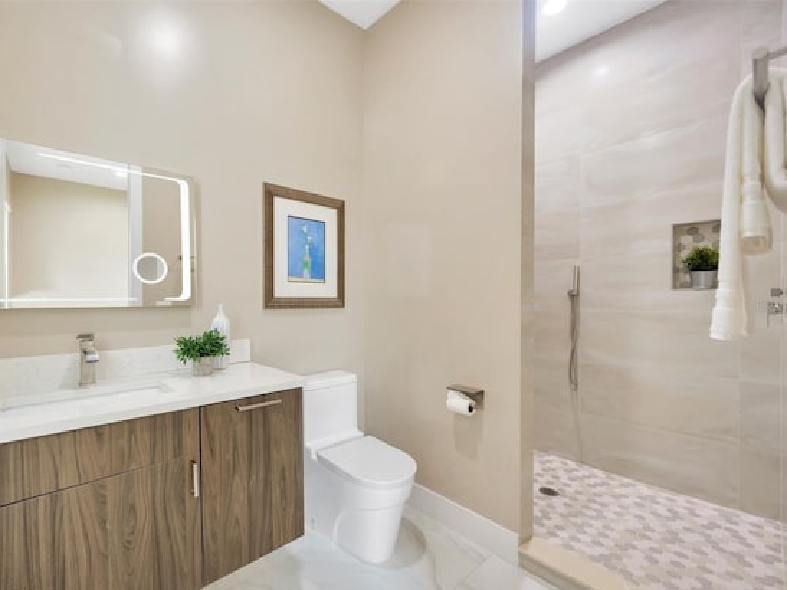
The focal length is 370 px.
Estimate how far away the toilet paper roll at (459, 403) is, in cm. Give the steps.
Edge pixels: (446, 399), (476, 409)
Physical size ≈ 15.8 cm
Apparent size = √((476 − 446)² + (409 − 399)²) = 32 px
Distance from the camera = focal length × physical size / apparent size = 370 × 15.8 / 32 = 182.7 cm
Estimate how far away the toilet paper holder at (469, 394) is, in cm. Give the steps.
Edge pixels: (446, 388), (484, 398)
Physical size ≈ 19.2 cm
Apparent size = √((484 − 446)² + (398 − 388)²) = 39 px
Distance from the camera = focal length × physical size / apparent size = 370 × 19.2 / 39 = 182.2 cm
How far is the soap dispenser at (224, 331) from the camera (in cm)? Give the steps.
Edge pixels: (219, 304), (223, 369)
Physical size ≈ 31.3 cm
Apparent size = √((223 − 219)² + (369 − 304)²) = 65 px
Distance from the camera = focal length × physical size / apparent size = 370 × 31.3 / 65 = 178.2 cm
